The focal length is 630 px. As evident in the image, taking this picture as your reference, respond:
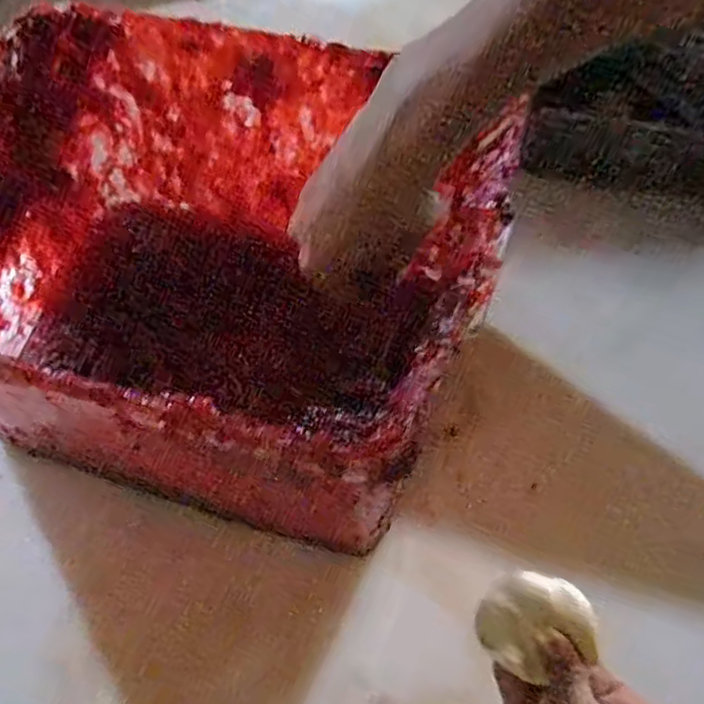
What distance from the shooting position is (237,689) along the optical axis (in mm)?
382

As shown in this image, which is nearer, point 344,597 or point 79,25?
point 344,597

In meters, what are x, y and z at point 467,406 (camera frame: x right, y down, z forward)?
(0.091, 0.046, 0.501)

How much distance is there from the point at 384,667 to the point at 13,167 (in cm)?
45.5

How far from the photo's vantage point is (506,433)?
1.632 feet

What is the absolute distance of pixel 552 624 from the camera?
13.04 inches

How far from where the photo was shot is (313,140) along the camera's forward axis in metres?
0.500

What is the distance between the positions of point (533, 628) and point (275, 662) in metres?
0.176

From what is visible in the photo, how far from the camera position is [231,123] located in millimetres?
513

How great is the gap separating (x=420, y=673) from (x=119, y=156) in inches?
19.15

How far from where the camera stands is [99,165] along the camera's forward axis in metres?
0.570

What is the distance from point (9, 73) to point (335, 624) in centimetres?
44.9

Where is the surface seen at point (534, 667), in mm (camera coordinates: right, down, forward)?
(103, 177, 333)

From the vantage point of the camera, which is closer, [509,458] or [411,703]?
[411,703]

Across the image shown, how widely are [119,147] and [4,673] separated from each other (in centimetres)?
43.1

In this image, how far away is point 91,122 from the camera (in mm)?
540

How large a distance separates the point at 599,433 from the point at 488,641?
0.722ft

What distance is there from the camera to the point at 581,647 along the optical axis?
1.085 feet

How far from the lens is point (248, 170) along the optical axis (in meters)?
0.542

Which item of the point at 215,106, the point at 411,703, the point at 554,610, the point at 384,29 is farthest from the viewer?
the point at 384,29

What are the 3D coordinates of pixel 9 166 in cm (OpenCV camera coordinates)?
(-25.4, -13.4, 47.8)

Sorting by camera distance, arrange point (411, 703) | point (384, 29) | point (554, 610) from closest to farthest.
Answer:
point (554, 610)
point (411, 703)
point (384, 29)

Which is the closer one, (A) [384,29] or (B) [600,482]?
(B) [600,482]
